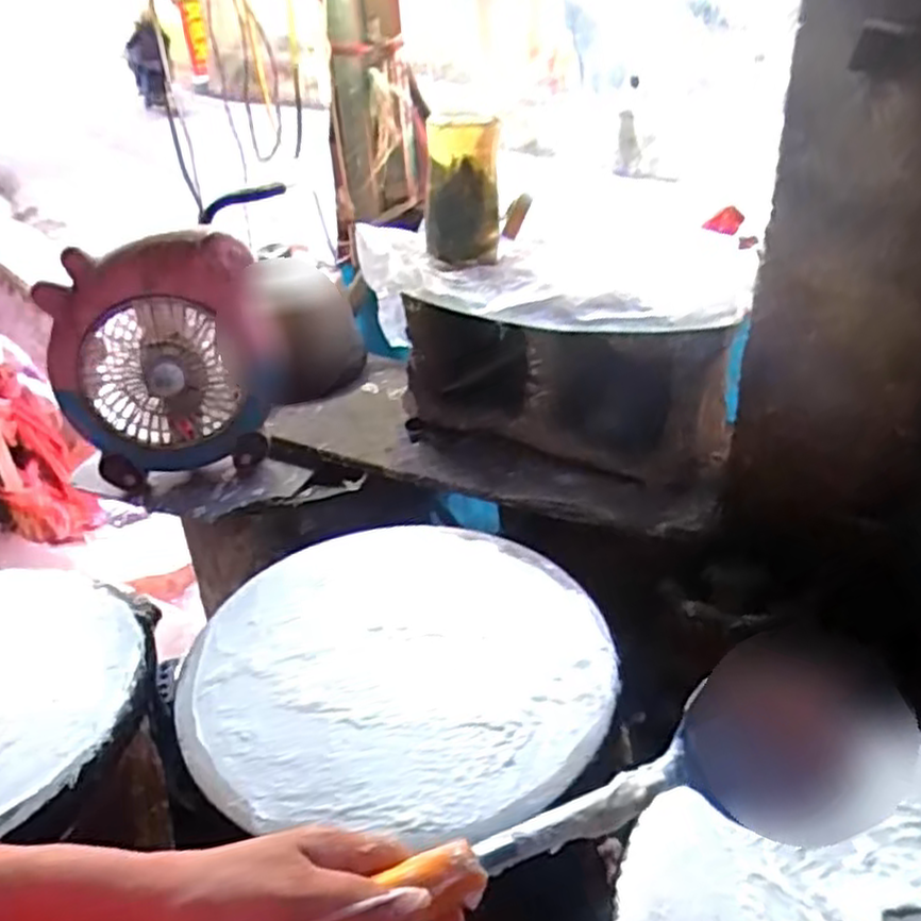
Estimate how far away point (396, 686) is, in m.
0.70
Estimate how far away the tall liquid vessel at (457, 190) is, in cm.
95.5
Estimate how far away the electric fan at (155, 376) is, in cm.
94.5
